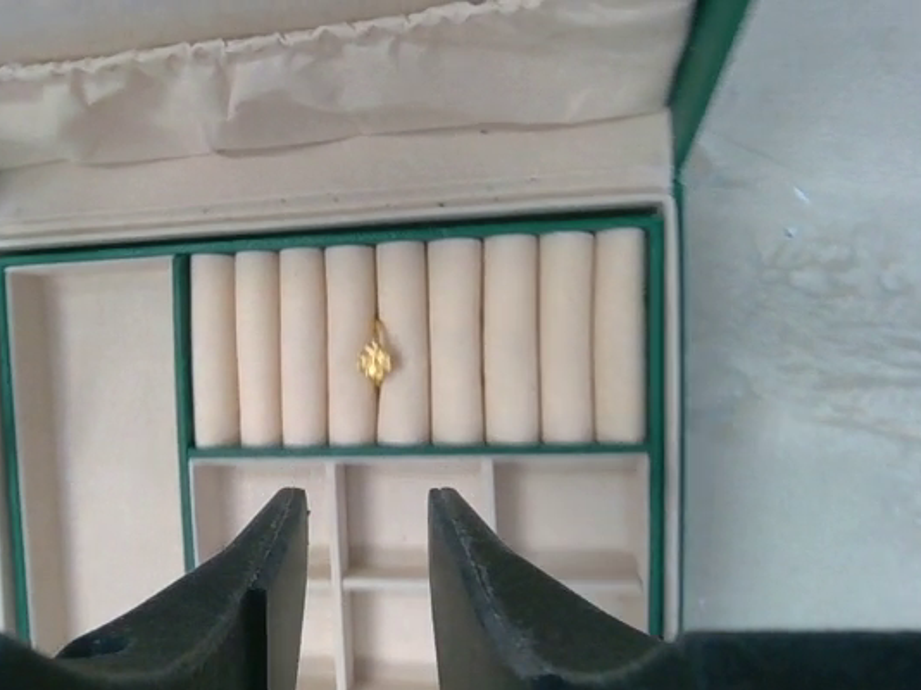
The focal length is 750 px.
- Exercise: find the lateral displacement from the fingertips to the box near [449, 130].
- Right 23mm
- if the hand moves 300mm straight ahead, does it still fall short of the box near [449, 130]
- No
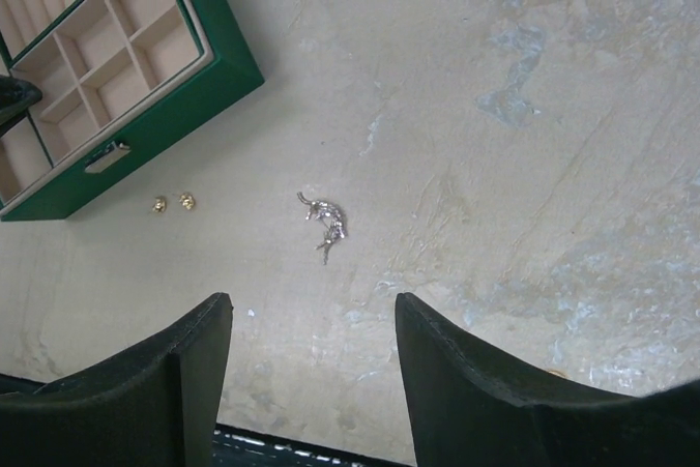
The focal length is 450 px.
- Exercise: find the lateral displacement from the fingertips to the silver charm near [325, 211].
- Right 8mm
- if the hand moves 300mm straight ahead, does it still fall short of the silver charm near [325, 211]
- No
